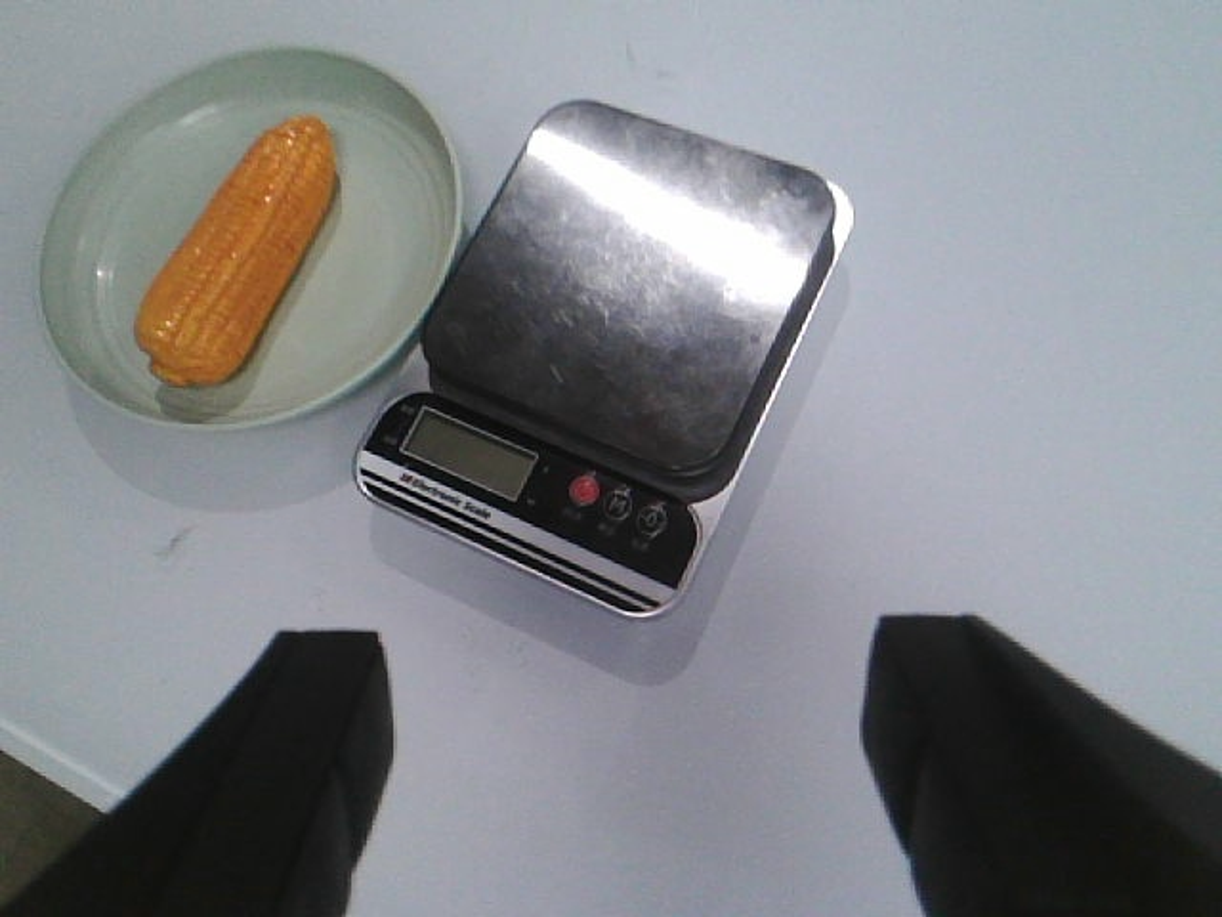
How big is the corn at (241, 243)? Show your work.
Actual span ~ 13.4 cm
Edge pixels: (167, 380), (310, 117)
Span in the image = sqrt((310 - 167)**2 + (380 - 117)**2) = 299 px
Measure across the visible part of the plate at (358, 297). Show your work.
Actual span ~ 19.3 cm
Edge pixels: (159, 421), (341, 57)
Span in the image = sqrt((341 - 159)**2 + (421 - 57)**2) = 407 px
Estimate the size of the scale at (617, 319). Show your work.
Actual span ~ 19.7 cm
Edge pixels: (505, 560), (696, 137)
Span in the image = sqrt((696 - 505)**2 + (560 - 137)**2) = 464 px
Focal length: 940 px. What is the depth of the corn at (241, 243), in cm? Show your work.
Distance from the camera = focal length * actual span / span in the image = 940 * 13.4 / 299 = 42.1 cm
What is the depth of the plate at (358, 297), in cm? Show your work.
Distance from the camera = focal length * actual span / span in the image = 940 * 19.3 / 407 = 44.6 cm
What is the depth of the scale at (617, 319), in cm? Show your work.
Distance from the camera = focal length * actual span / span in the image = 940 * 19.7 / 464 = 39.9 cm
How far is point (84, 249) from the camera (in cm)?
44.6
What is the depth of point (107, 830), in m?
0.077
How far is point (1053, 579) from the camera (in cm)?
36.2
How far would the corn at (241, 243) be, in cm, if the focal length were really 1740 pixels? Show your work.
Distance from the camera = focal length * actual span / span in the image = 1740 * 13.4 / 299 = 78.0 cm
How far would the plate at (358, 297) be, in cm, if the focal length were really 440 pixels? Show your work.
Distance from the camera = focal length * actual span / span in the image = 440 * 19.3 / 407 = 20.9 cm
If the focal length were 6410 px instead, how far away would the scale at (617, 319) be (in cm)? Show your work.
Distance from the camera = focal length * actual span / span in the image = 6410 * 19.7 / 464 = 272.1 cm
